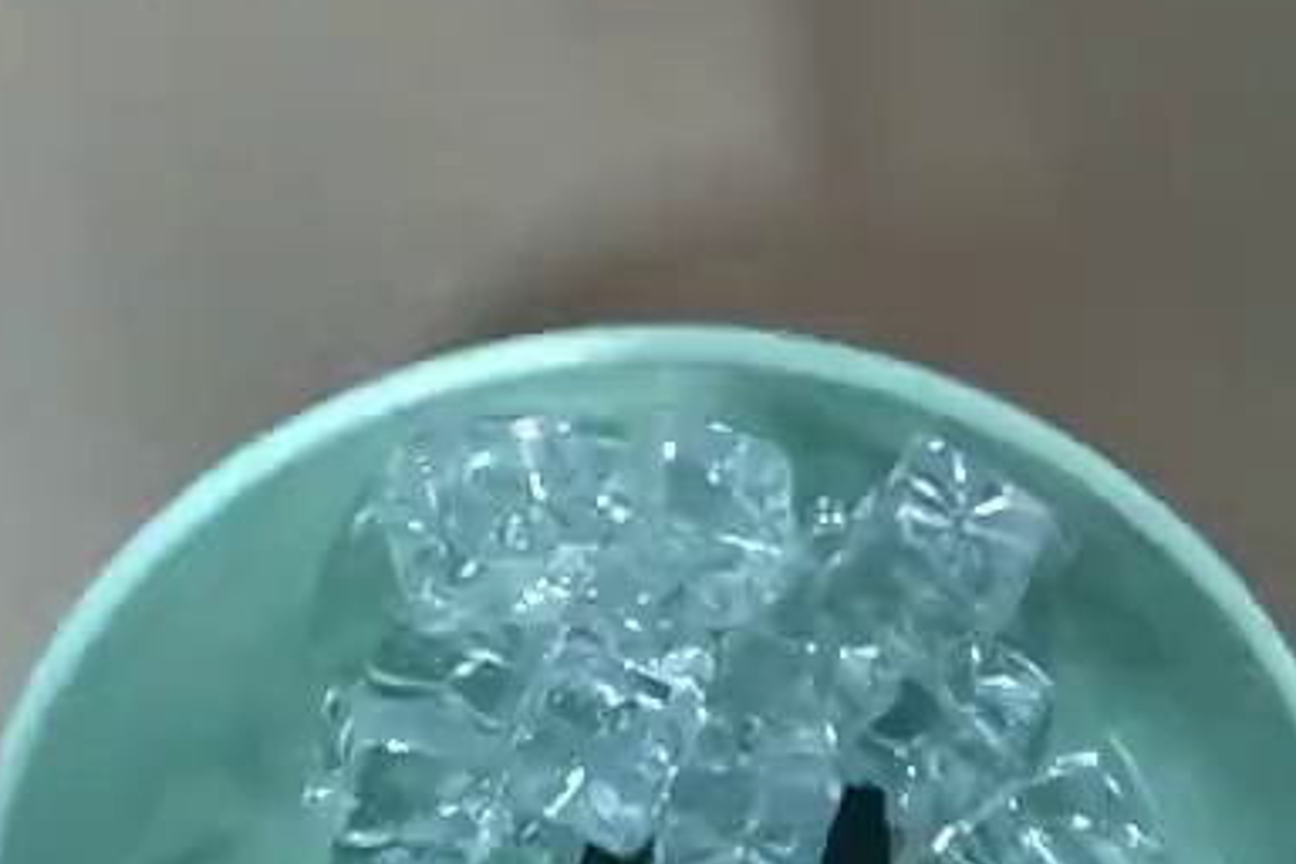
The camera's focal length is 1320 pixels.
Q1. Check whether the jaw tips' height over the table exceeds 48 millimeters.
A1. no

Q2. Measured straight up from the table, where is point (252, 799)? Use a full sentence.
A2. Relative to the table, the height of point (252, 799) is 26 millimeters.

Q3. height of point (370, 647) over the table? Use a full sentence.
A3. Point (370, 647) is 19 millimeters above the table.

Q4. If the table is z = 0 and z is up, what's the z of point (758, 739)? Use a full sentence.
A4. Measured up from the table, point (758, 739) is at 20 millimeters.

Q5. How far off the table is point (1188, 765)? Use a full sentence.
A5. Point (1188, 765) is 35 millimeters above the table.

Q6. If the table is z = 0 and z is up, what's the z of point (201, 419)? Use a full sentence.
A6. Point (201, 419) is 0 millimeters above the table.

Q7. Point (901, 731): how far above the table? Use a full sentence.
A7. Relative to the table, the height of point (901, 731) is 22 millimeters.

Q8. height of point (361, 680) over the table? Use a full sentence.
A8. Relative to the table, the height of point (361, 680) is 19 millimeters.

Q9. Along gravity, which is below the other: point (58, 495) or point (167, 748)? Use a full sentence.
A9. Of point (58, 495) and point (167, 748), point (58, 495) is lower.

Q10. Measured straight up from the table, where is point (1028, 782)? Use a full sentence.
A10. Relative to the table, the height of point (1028, 782) is 23 millimeters.

